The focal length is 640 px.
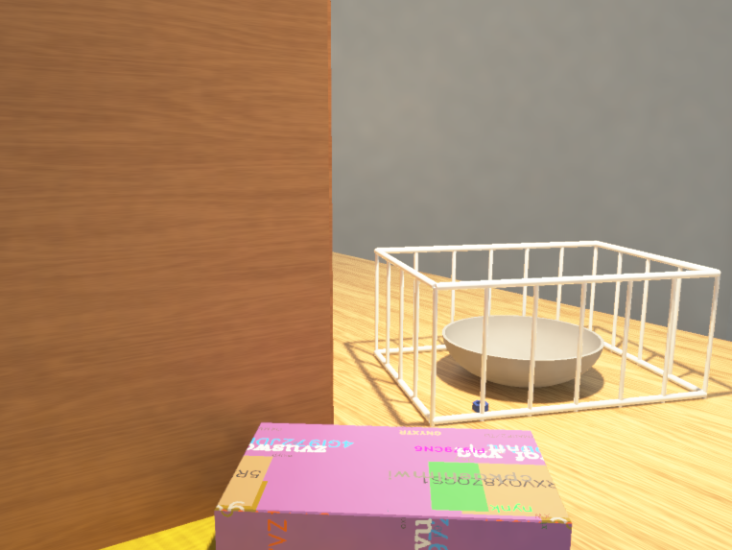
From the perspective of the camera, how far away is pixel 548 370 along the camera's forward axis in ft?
1.915

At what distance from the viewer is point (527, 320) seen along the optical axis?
0.730 meters

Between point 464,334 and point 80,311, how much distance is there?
45.5 centimetres

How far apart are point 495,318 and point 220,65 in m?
0.468

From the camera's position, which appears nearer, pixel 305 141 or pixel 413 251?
pixel 305 141

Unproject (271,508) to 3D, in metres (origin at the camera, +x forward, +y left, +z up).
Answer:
(0.303, 0.045, -0.111)

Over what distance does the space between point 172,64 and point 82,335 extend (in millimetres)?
155

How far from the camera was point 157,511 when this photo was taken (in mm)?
387

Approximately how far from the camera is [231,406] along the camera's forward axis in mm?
401

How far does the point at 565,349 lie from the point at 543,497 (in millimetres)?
402

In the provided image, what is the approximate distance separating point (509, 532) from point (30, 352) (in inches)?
10.18

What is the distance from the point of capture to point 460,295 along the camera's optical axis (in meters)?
1.034

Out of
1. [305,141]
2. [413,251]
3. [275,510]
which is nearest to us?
[275,510]

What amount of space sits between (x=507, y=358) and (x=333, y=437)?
0.255 metres

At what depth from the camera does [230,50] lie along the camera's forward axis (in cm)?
36.4

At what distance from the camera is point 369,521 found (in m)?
0.298

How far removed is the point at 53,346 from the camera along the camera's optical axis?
13.44 inches

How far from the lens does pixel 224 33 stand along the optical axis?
0.361 metres

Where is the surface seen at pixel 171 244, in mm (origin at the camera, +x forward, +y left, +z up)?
(365, 111, 18)

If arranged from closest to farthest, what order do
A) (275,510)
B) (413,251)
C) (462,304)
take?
(275,510) → (413,251) → (462,304)

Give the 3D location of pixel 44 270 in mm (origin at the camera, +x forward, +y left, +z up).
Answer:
(333, 168, 2)

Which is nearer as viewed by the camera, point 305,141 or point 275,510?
point 275,510
